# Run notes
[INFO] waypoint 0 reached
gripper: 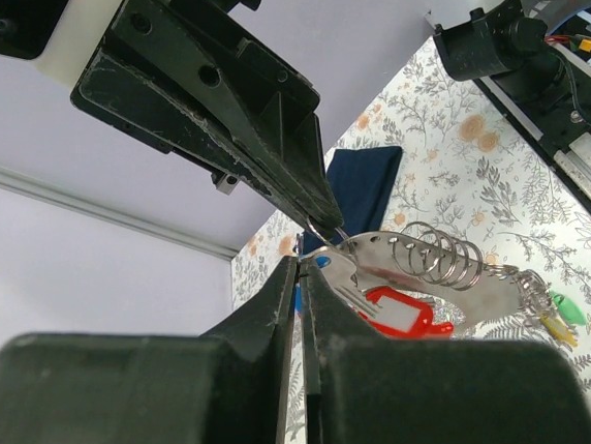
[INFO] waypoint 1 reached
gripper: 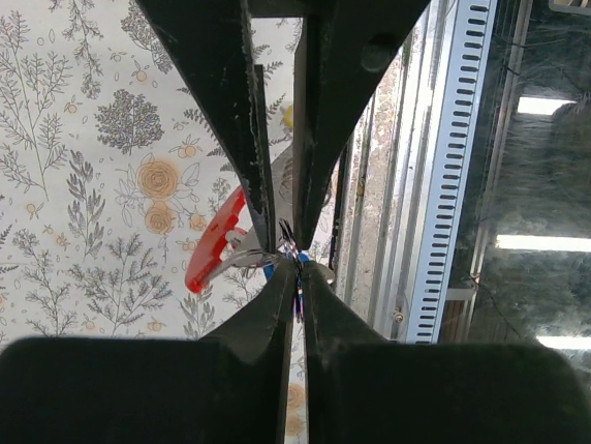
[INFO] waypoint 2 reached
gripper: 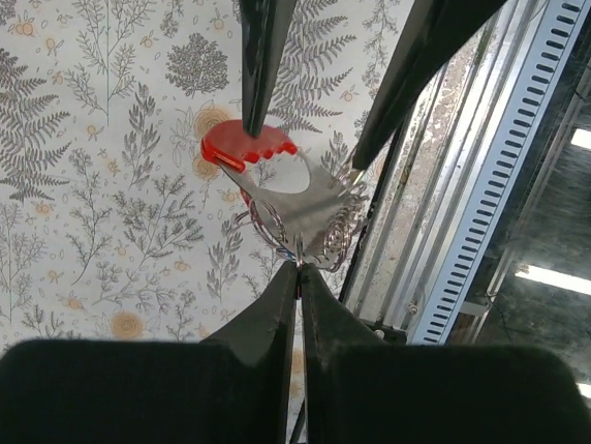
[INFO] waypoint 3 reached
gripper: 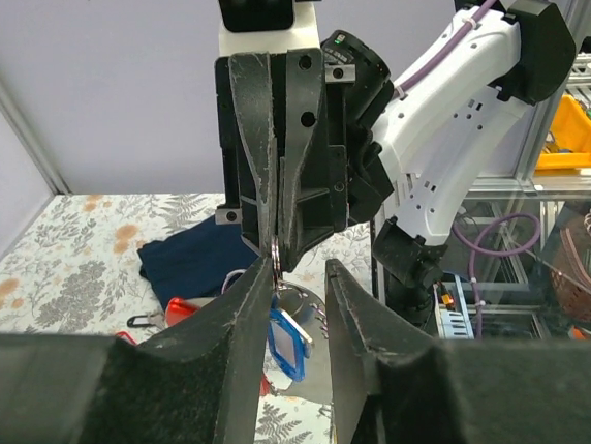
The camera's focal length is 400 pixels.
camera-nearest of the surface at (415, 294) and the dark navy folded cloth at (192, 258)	The surface at (415, 294)
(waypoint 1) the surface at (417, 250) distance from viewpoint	44 cm
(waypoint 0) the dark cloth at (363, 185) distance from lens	67 cm
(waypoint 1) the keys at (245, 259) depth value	17 cm
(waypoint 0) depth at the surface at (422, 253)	18 cm
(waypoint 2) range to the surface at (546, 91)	39 cm
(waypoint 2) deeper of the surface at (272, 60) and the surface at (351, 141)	The surface at (351, 141)
